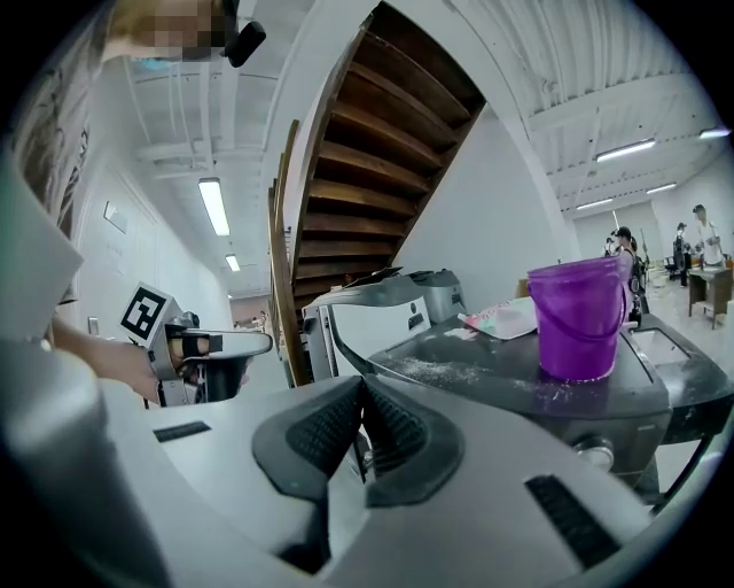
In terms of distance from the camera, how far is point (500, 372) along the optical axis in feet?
0.79

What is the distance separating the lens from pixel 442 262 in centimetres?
157.6

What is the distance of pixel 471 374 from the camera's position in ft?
0.87

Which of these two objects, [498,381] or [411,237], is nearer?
[498,381]

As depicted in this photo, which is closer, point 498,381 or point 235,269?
point 498,381

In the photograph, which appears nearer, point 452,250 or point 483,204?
point 483,204

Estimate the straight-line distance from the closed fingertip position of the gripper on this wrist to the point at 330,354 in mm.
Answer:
786

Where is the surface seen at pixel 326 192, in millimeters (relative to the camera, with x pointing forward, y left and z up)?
(1127, 295, 719)

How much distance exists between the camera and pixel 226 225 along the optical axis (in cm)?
178.7

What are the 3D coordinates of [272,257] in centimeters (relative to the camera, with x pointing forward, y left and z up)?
(152.3, 91.0, 33.1)

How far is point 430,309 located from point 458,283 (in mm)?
377

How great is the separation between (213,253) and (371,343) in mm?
4134

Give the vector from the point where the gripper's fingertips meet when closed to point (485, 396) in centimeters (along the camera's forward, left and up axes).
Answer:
(9.1, -17.7, -9.7)

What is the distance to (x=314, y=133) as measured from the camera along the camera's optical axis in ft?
2.60

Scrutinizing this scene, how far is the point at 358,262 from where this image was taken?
2002 millimetres

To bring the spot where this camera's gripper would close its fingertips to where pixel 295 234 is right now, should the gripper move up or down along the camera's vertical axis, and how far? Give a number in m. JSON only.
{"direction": "up", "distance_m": 0.501}

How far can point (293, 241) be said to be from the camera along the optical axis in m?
1.33

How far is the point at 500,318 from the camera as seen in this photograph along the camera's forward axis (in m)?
0.37

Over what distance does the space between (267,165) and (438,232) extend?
174.0 cm

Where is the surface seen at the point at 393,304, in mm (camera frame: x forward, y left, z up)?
(735, -115, -54)

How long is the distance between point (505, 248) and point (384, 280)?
3.545 ft

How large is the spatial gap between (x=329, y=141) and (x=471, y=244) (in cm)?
134.2

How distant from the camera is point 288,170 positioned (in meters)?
1.18

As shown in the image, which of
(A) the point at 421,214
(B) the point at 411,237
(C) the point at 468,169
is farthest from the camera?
(B) the point at 411,237

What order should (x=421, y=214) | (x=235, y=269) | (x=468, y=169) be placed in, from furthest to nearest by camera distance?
1. (x=235, y=269)
2. (x=421, y=214)
3. (x=468, y=169)

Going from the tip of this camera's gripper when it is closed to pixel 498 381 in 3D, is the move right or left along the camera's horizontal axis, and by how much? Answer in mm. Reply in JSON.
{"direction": "right", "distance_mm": 217}

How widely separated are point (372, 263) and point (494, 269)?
1.34m
